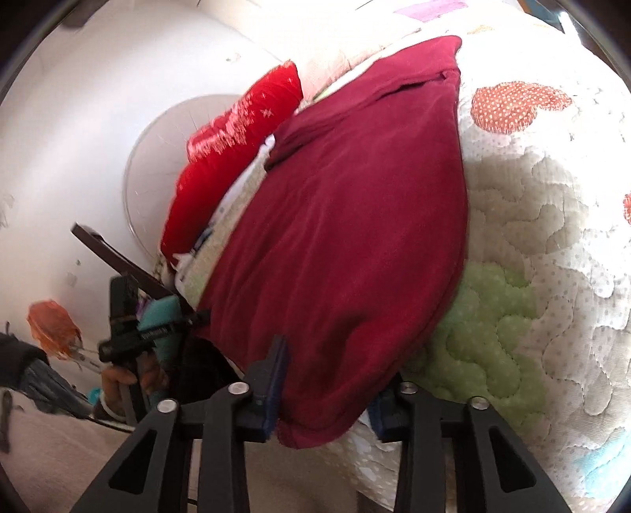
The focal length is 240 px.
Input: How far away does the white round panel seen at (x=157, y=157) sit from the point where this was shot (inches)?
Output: About 49.2 inches
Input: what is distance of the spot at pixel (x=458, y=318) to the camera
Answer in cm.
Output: About 9.6 centimeters
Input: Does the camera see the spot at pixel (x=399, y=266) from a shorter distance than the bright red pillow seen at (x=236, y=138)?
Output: Yes
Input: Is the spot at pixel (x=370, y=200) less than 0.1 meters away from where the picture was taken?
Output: No
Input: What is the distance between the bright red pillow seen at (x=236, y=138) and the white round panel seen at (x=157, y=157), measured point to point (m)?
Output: About 1.124 meters
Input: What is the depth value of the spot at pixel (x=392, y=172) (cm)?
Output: About 15.5 centimeters
